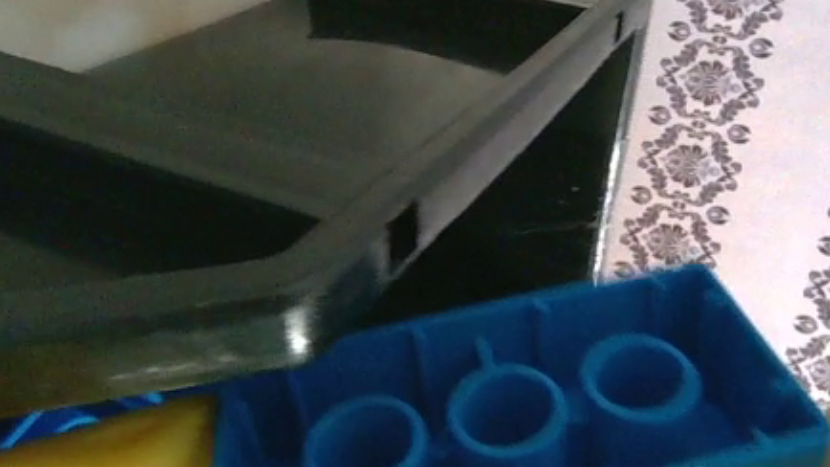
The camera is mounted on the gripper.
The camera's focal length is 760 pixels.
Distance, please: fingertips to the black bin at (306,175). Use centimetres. 4.3 cm.
